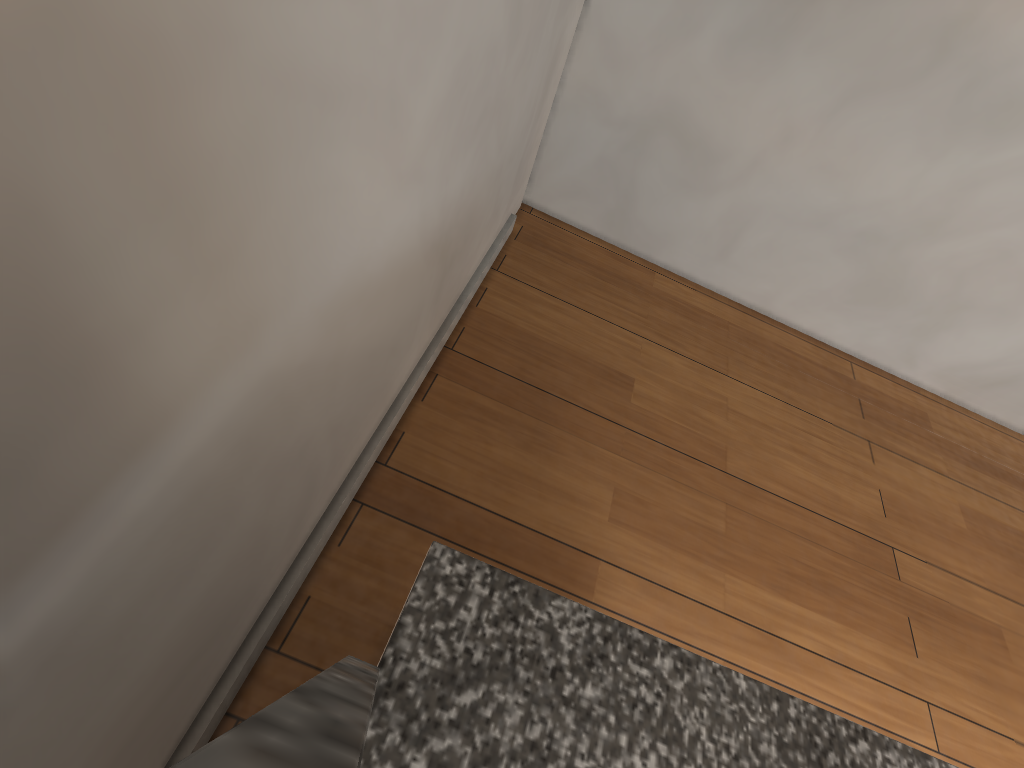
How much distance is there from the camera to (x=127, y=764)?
62.3 centimetres

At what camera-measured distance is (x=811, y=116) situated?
1526mm

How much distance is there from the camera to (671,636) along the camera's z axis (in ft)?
4.003

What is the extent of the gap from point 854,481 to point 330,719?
7.531 feet

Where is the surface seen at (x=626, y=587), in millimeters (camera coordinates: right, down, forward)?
(363, 645, 1261)

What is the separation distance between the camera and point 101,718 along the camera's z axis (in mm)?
505

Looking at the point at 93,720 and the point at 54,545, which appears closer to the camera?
the point at 54,545

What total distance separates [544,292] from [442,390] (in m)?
0.731

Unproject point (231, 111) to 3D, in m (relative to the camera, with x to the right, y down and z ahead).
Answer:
(-0.226, -0.220, 0.321)

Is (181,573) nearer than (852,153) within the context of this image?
Yes

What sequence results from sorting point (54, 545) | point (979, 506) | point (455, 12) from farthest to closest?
point (979, 506) → point (455, 12) → point (54, 545)

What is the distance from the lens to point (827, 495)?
1.671 m

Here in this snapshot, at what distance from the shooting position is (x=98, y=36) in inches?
8.84

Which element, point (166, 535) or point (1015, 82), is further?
point (1015, 82)

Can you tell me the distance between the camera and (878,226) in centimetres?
172.9

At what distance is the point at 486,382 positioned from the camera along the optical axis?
152.1 centimetres

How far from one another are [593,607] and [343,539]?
2.513 ft

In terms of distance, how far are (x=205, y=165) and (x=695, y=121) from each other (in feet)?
6.263

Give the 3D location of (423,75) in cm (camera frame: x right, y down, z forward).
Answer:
(-13.0, -45.4, 58.5)

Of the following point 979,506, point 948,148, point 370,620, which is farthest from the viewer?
point 979,506

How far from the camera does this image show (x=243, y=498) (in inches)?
24.11

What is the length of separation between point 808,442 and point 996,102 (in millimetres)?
1334

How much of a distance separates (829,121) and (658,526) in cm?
166.3
